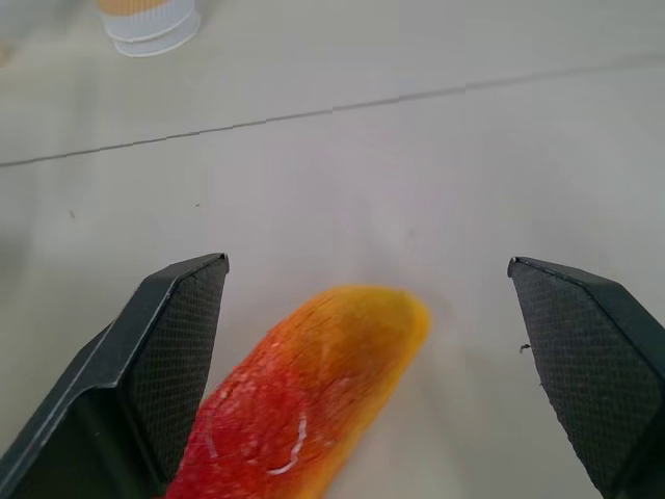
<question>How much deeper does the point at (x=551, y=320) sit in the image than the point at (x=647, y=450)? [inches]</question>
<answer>0.9</answer>
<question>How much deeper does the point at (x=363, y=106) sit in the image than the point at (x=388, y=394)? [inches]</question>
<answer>4.4</answer>
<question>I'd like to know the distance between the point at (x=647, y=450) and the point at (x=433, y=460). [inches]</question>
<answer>3.0</answer>
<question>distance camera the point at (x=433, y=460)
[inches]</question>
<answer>5.0</answer>
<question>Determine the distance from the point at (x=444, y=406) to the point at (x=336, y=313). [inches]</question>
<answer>1.8</answer>
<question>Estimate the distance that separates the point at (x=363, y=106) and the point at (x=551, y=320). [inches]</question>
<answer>7.6</answer>
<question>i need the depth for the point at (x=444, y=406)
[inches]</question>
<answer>5.3</answer>
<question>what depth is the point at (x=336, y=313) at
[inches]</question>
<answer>5.5</answer>
